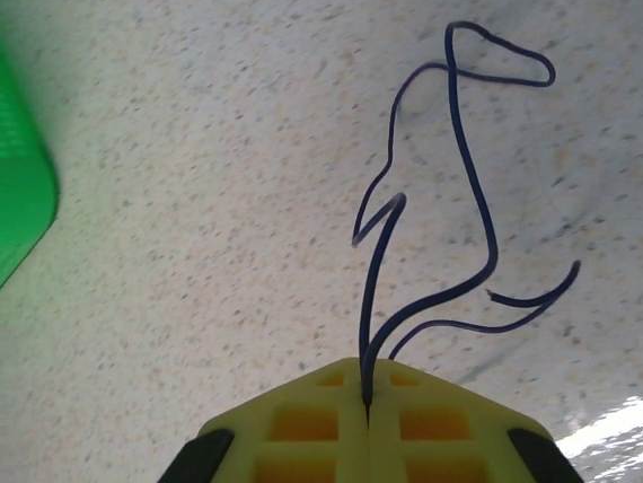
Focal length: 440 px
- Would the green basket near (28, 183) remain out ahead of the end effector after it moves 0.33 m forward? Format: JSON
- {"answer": false}
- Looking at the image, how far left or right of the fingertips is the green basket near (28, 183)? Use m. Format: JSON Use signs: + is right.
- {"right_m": -0.205}
